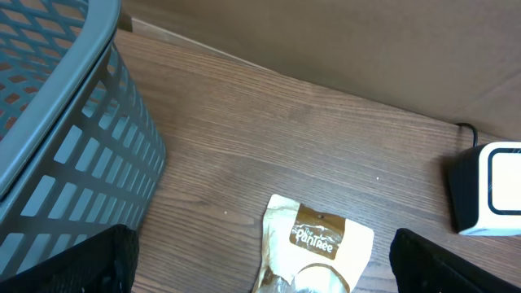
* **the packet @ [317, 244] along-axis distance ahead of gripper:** 19.5 cm.
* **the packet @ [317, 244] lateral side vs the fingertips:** Right.
